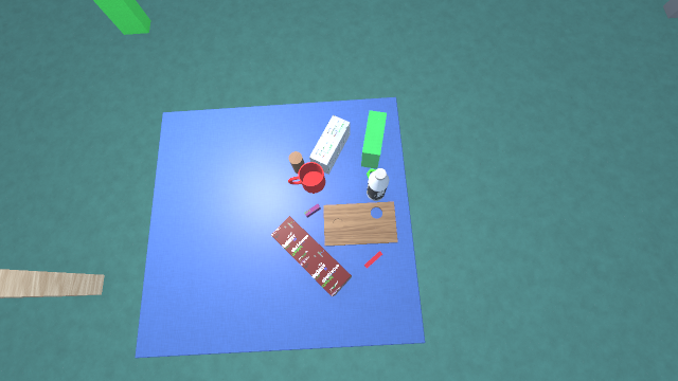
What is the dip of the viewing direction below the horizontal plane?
73 deg
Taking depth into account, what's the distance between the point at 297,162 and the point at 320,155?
7.3 cm
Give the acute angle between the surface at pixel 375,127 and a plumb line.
90 deg
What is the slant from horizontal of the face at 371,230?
0 deg
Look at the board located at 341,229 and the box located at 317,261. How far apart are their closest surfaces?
1.2 cm
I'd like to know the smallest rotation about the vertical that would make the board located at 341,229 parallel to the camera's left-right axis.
3 deg
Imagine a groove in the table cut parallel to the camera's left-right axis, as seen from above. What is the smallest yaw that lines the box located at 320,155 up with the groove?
63 deg
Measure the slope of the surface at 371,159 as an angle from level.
89 deg
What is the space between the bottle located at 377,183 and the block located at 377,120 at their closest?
5.0 cm
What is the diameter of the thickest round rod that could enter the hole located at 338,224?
3.4 cm
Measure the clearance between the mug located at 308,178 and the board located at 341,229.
4.7 cm
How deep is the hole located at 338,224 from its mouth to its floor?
0.6 cm
